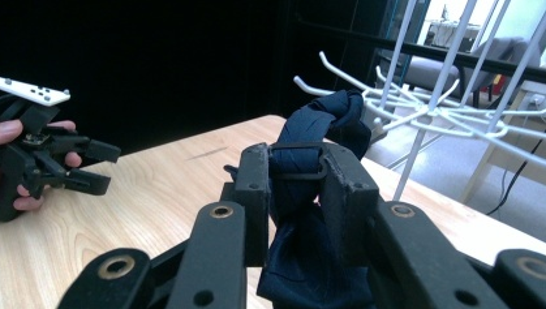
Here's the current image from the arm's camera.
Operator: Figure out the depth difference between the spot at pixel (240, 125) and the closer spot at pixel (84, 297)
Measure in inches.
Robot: 22.8
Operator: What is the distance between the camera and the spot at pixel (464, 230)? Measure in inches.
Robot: 15.9
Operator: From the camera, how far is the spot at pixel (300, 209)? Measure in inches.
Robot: 4.3
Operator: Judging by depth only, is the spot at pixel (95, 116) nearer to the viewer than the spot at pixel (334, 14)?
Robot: Yep
